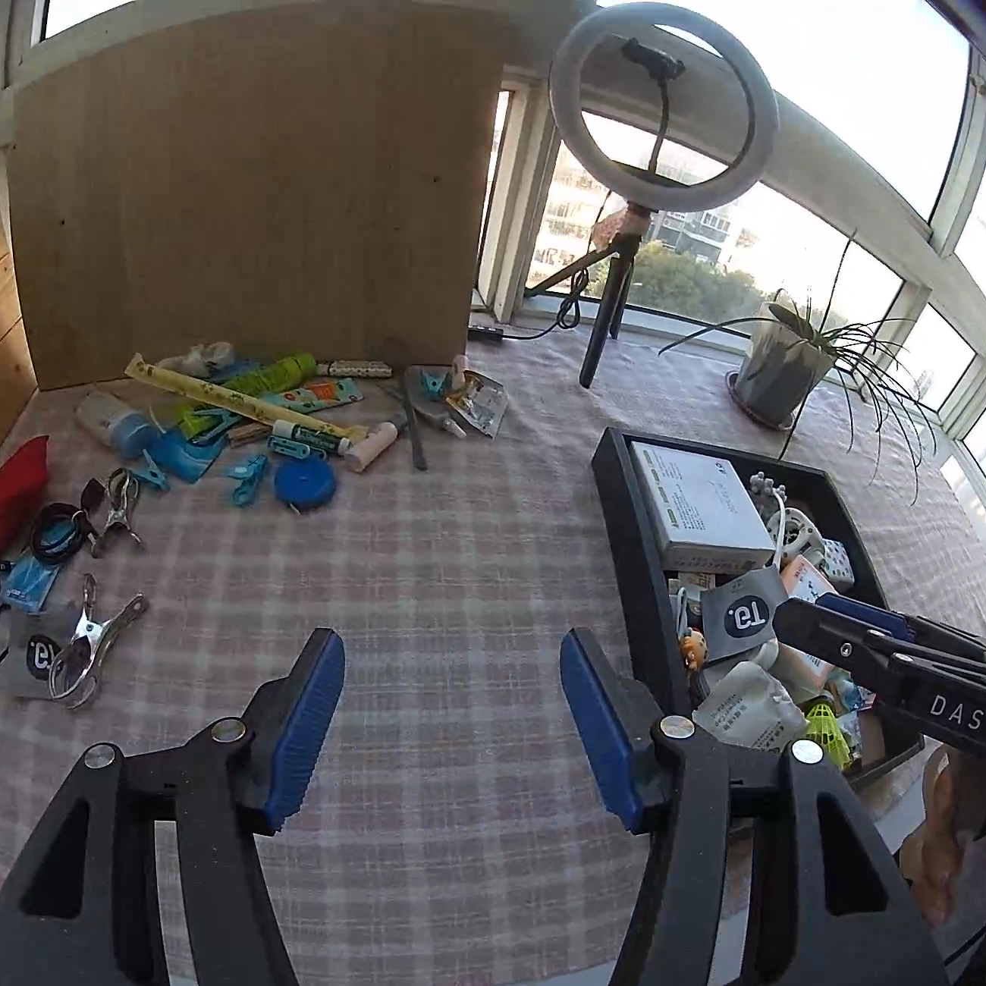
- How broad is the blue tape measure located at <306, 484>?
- Approx. 52 mm
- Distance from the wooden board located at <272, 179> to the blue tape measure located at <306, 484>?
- Approx. 303 mm
